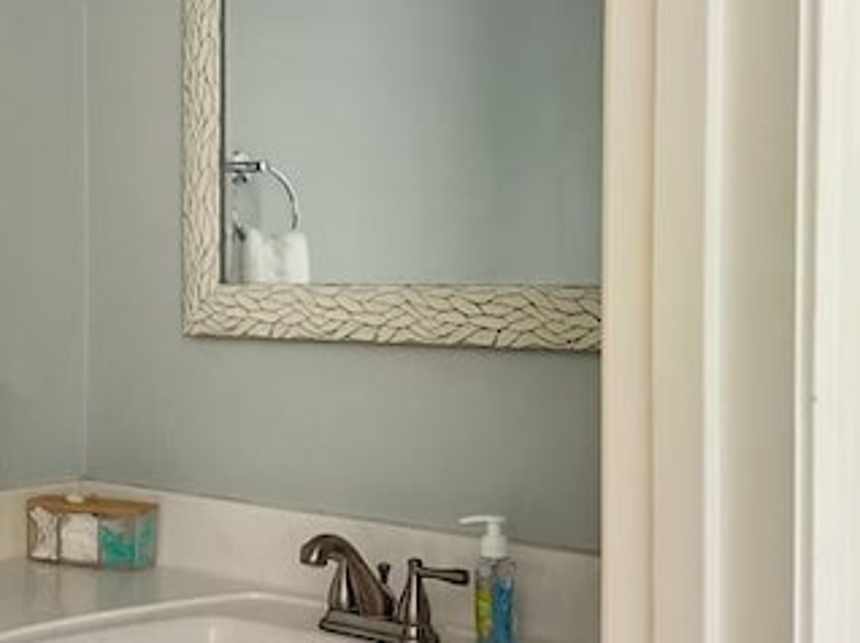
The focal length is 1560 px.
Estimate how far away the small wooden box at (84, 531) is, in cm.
212.3
